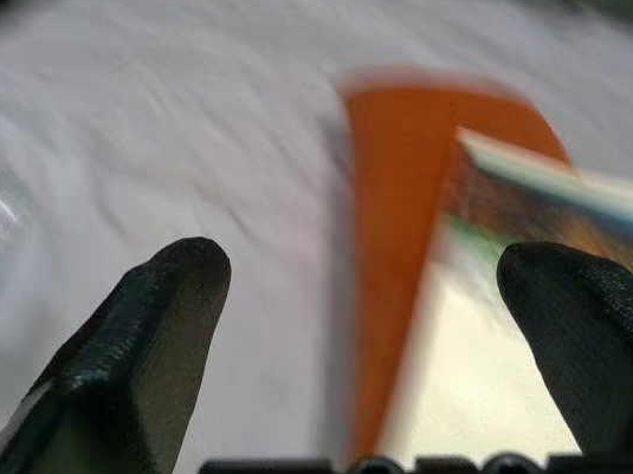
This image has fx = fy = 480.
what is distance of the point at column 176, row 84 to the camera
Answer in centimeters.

Roughly 59.4 centimeters.

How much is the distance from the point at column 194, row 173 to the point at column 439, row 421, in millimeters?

Roughly 356 millimeters.

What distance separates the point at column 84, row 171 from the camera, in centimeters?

Roughly 47.9 centimeters.

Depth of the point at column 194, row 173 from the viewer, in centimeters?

Roughly 48.9 centimeters.

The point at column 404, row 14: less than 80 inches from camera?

Yep.

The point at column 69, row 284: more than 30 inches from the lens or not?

Nope.

